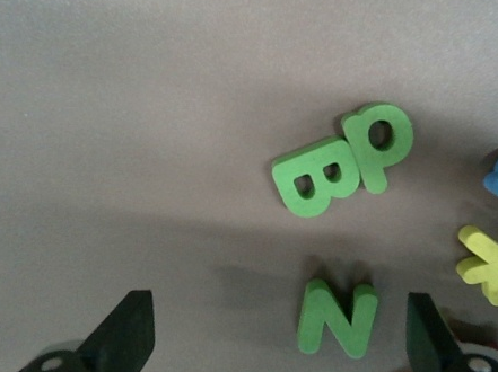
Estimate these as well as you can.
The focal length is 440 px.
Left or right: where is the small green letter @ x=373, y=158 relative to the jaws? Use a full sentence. Horizontally, the small green letter @ x=373, y=158 is offset from the gripper to the right.
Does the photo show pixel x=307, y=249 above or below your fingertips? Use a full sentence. In the photo, pixel x=307, y=249 is above the fingertips.
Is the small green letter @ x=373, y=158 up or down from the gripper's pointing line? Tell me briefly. It's up.
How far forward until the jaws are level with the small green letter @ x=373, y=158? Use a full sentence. The fingertips would come level with the small green letter @ x=373, y=158 after a forward move of 6 mm.
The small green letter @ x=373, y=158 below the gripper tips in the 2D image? No.
